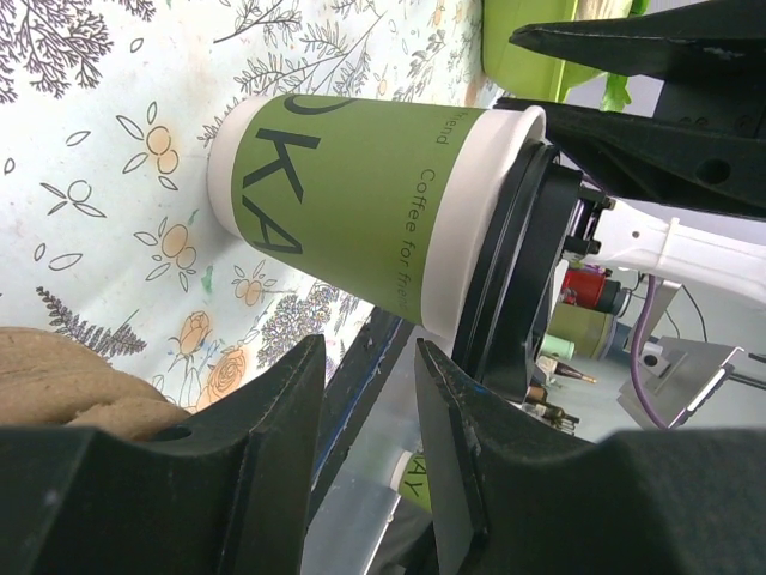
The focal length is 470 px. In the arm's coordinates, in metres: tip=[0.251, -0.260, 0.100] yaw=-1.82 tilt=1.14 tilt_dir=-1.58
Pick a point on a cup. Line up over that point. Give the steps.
Cup: pixel (359, 216)
Where the gripper would land: (170, 280)
Gap right in the image ≈ 0.019 m
Gap up in the image ≈ 0.036 m
Image right, in the arm's axes = (cos(yaw), sin(yaw)) = (cos(-1.82), sin(-1.82)) = (-0.247, -0.969)
Image up, in the arm's axes = (-sin(yaw), cos(yaw)) = (0.969, -0.247)
Move = gap right · image right + gap up · image up = 0.019 · (-0.247, -0.969) + 0.036 · (0.969, -0.247) = (0.030, -0.027) m
New position = tip + move = (0.251, -0.260) + (0.030, -0.027) = (0.281, -0.287) m
Distance to move = √(0.030² + (-0.027)²) = 0.040 m
Already lined up (within 0.02 m)? 0.040 ≥ 0.02, so no
